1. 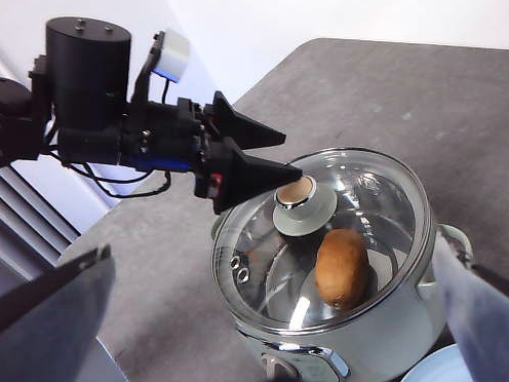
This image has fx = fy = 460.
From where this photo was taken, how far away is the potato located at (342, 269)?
47.3 cm
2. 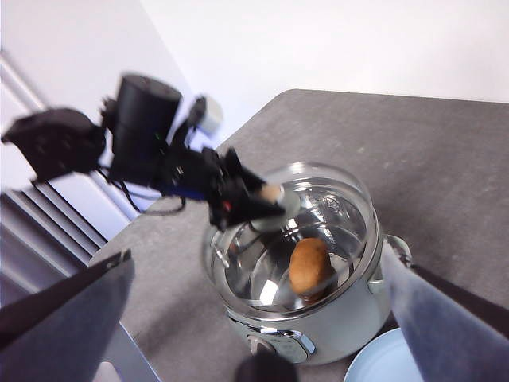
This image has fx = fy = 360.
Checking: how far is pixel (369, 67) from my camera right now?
87.7 cm
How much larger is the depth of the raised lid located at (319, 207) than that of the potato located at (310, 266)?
8.1 cm
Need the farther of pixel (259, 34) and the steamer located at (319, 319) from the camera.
Pixel (259, 34)
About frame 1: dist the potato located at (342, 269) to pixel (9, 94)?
33.5 cm
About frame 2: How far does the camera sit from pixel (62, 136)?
33.7 cm
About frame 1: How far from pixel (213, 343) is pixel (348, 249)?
24.0 cm
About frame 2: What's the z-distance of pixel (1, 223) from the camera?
135.4 cm
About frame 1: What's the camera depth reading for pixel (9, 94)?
35.6 cm
